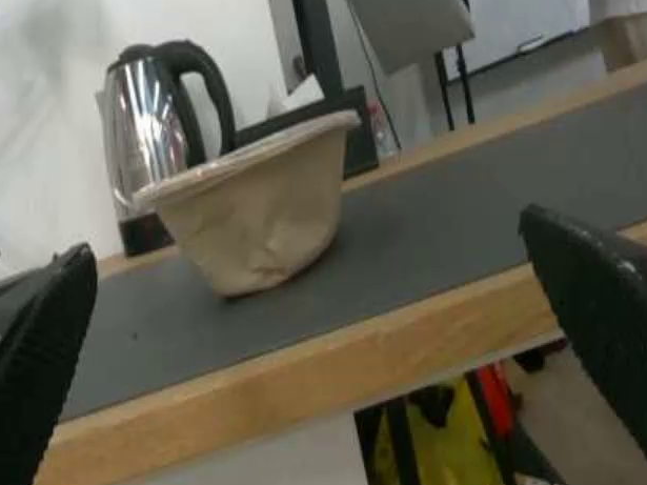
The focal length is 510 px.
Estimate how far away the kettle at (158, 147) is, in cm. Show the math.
Real size ≈ 19.9 cm
Opposite edges: (107, 154), (235, 137)
Size in pixels = √((235 − 107)² + (154 − 137)²) = 129 px
Depth = focal length × real size / size in pixels = 510 × 19.9 / 129 = 78.7 cm
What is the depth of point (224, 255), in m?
0.336
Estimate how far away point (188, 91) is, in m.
0.883
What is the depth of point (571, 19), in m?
2.576
